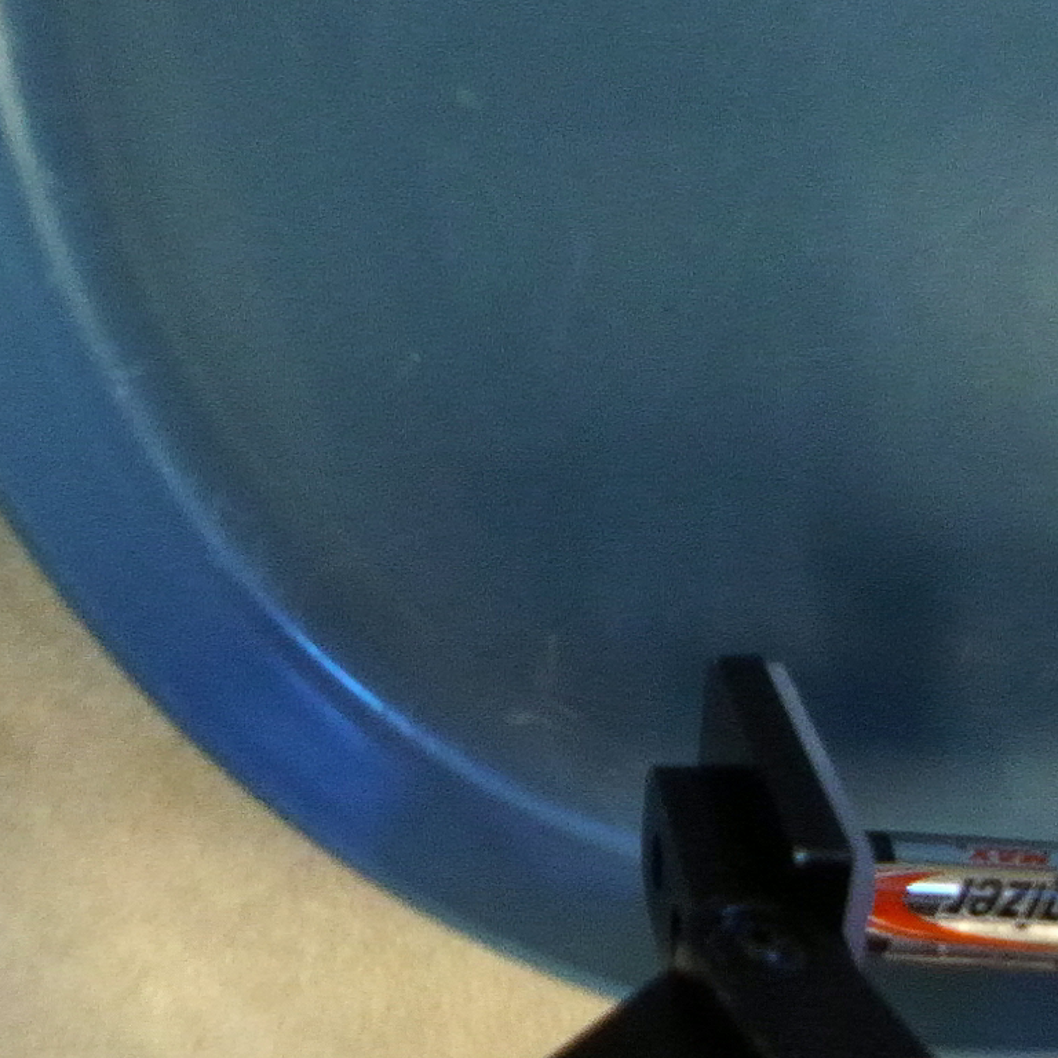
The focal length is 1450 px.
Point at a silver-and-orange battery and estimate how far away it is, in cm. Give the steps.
Location: (985, 903)
Opposite edges: (1042, 970), (1049, 843)
Span in pixels = sqrt((1049 - 1042)^2 + (970 - 843)^2) = 127 px
True span: about 1.4 cm
Distance = focal length * true span / span in pixels = 1450 * 1.4 / 127 = 16.0 cm
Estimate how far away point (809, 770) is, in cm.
12.9
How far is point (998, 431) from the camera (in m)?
0.166
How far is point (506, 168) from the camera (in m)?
0.158
